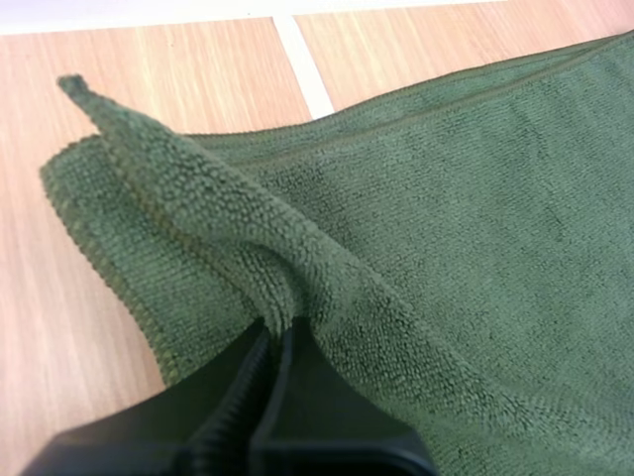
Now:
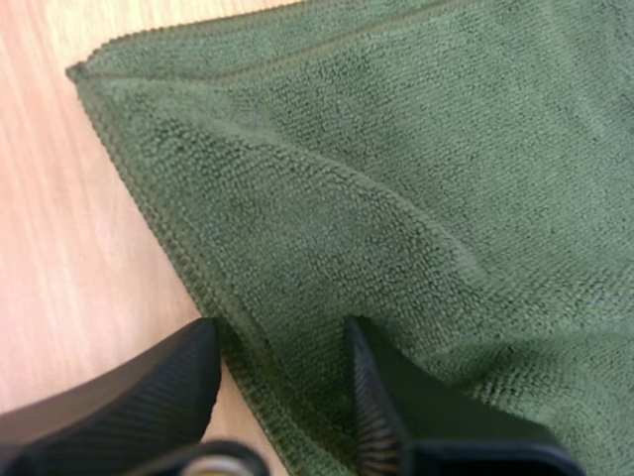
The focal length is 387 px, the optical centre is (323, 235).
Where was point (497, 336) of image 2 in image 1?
out of view
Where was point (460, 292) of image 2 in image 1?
out of view
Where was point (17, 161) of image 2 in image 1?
out of view
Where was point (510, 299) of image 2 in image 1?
out of view
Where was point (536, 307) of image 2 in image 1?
out of view
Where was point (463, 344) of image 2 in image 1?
out of view
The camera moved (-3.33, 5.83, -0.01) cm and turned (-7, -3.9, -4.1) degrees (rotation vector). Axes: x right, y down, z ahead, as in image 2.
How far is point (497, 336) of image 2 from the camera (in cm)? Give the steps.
Same point in image 1: out of view, so can't triangulate
Estimated depth: about 12.8 cm
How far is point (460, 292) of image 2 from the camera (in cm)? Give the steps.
Same point in image 1: out of view, so can't triangulate
Estimated depth: about 12.7 cm
